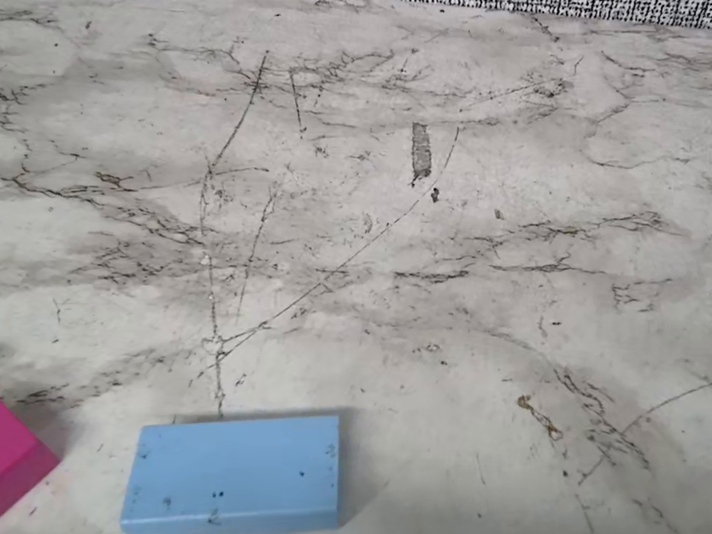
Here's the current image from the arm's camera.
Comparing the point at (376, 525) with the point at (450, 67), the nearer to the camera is the point at (376, 525).
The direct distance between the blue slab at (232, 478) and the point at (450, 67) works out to 9.8 inches.
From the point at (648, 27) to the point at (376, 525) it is 13.2 inches.
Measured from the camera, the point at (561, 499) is 6.8 inches away.
